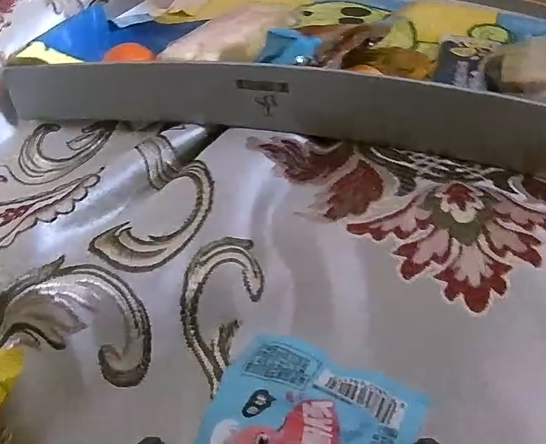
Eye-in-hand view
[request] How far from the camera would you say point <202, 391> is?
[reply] 0.160 metres
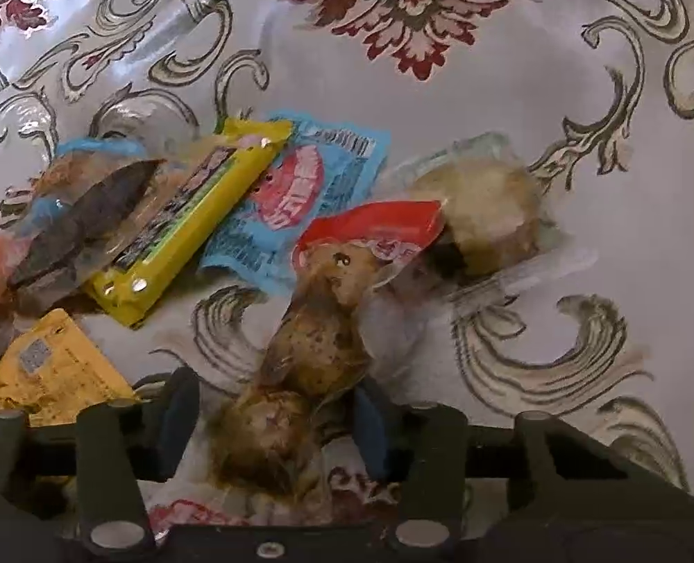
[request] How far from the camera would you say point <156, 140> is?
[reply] 0.235 metres
